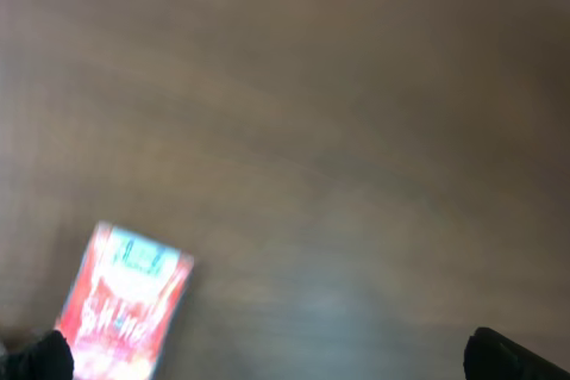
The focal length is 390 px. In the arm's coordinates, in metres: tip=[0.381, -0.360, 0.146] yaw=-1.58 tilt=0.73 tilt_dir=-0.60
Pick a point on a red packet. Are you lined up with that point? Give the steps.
Red packet: pixel (125, 293)
Going straight down, the gripper lands at: (166, 304)
Gap right in the image ≈ -0.021 m
Gap up in the image ≈ 0.006 m
Image right, in the arm's axes = (cos(yaw), sin(yaw)) = (cos(-1.58), sin(-1.58)) = (-0.009, -1.000)
Image up, in the arm's axes = (-sin(yaw), cos(yaw)) = (1.000, -0.009)
Move = gap right · image right + gap up · image up = -0.021 · (-0.009, -1.000) + 0.006 · (1.000, -0.009) = (0.006, 0.021) m
Goal = tip + move = (0.381, -0.360) + (0.006, 0.021) = (0.387, -0.339) m
Length of the move = √(0.006² + 0.021²) = 0.022 m
Lined up (within 0.02 m)? 0.022 ≥ 0.02, so no
